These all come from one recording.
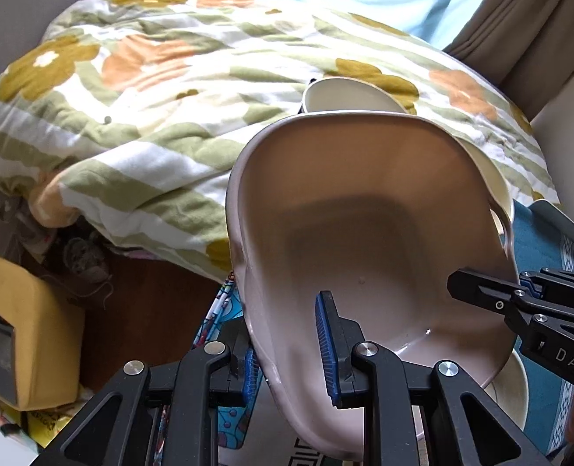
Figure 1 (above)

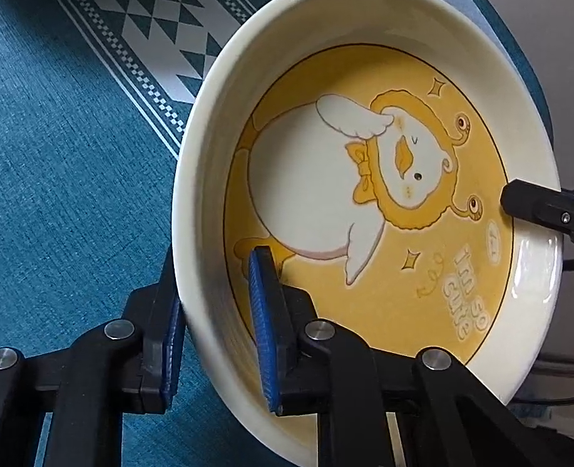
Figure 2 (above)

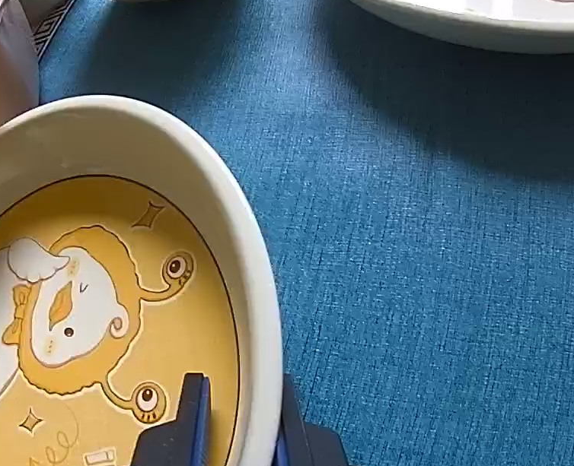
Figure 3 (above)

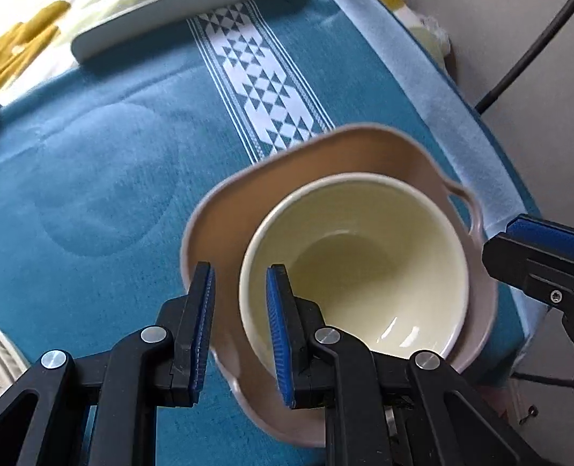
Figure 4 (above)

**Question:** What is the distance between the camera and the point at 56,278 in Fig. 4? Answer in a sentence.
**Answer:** Along the camera's viewing axis, the point at 56,278 in Fig. 4 is 21.2 cm out.

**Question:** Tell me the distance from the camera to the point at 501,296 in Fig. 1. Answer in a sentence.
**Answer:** Along the camera's viewing axis, the point at 501,296 in Fig. 1 is 10.7 cm out.

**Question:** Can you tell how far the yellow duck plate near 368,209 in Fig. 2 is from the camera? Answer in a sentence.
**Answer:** The z-distance from the camera to the yellow duck plate near 368,209 in Fig. 2 is 14.6 cm.

